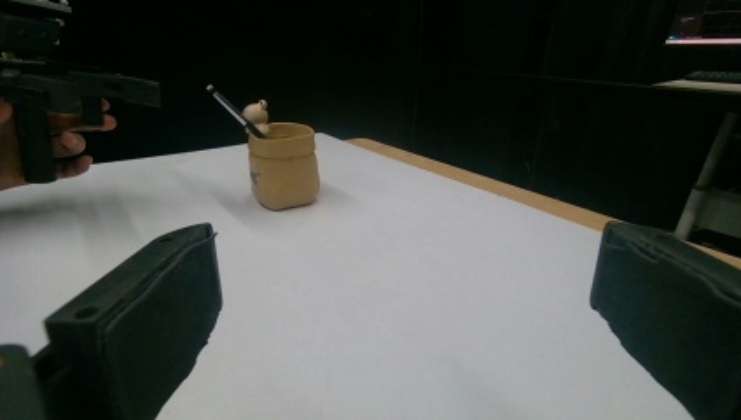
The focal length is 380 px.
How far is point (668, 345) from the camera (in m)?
0.07
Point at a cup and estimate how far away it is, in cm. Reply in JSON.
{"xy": [282, 163], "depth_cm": 37.9}
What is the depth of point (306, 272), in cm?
29.8
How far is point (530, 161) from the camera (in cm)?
151.7
